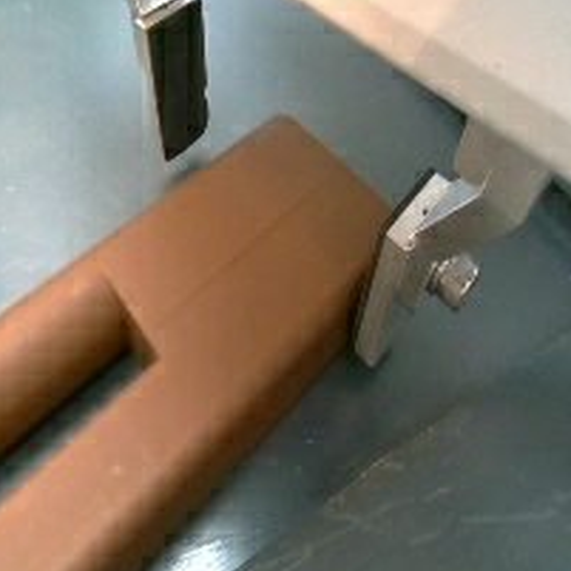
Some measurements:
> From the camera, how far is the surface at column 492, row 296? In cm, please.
15.6 centimeters
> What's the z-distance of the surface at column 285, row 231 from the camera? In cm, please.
13.3 centimeters
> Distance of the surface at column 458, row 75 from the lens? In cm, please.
7.0 centimeters
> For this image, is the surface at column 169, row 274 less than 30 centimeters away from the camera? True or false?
true
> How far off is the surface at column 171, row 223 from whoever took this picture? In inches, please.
5.2 inches
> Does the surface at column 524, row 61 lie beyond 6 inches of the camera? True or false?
false
